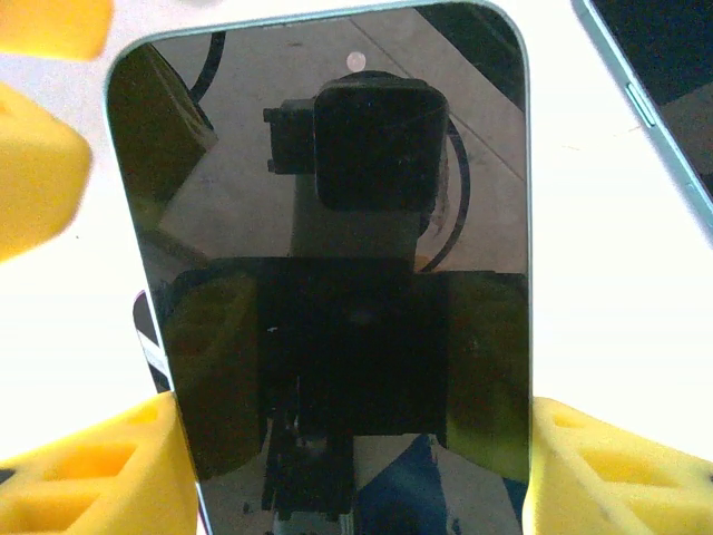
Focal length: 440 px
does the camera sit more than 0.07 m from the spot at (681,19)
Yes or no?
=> yes
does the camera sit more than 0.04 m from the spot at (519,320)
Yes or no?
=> yes
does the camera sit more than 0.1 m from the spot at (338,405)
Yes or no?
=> no
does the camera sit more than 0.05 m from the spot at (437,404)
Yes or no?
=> yes
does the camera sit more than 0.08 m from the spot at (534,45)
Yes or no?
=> yes
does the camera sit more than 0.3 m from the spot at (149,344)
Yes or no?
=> no
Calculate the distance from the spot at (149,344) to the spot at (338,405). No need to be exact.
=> roughly 0.12 m
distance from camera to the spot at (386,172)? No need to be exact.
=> roughly 0.07 m
